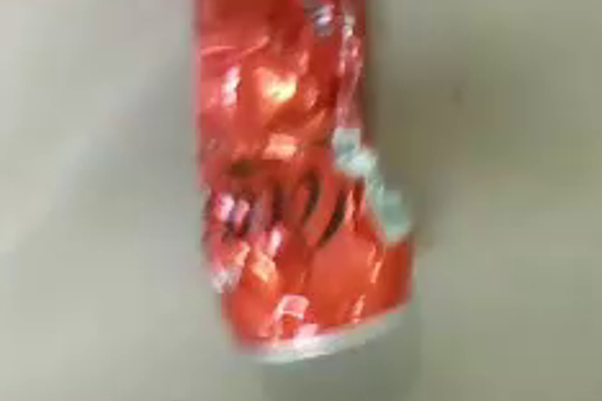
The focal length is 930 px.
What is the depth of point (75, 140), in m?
0.26
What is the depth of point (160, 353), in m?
0.28
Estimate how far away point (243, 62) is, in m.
0.22
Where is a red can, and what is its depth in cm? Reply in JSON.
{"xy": [286, 165], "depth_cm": 23.0}
